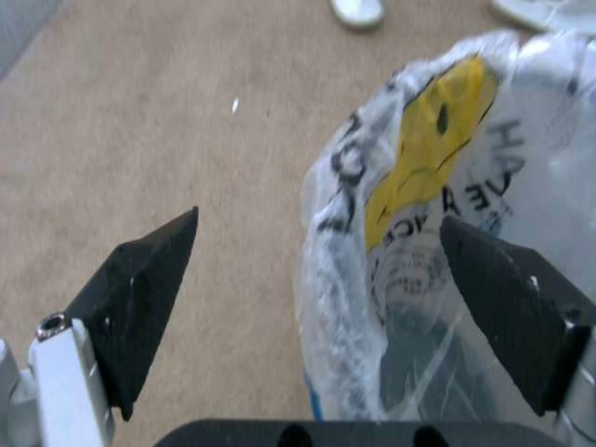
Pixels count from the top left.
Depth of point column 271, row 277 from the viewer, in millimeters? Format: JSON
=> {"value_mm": 424}
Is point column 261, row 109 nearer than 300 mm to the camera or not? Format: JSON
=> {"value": false}
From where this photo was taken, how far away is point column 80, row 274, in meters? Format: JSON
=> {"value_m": 0.420}
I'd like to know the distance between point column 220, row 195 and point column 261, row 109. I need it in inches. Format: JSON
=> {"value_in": 6.3}
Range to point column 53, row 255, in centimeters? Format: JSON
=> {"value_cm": 43.4}
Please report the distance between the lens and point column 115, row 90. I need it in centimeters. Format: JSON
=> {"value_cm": 58.7}
